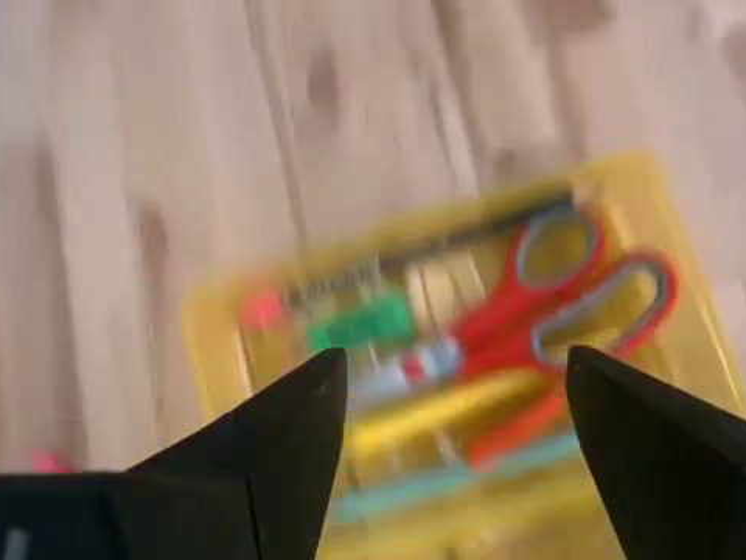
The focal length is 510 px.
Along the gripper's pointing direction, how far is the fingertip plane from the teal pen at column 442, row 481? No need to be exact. approximately 9 cm
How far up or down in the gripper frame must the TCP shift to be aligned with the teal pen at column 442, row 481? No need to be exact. down: 11 cm
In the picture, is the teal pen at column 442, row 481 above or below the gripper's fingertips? below
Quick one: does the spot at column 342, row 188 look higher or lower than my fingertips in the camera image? higher
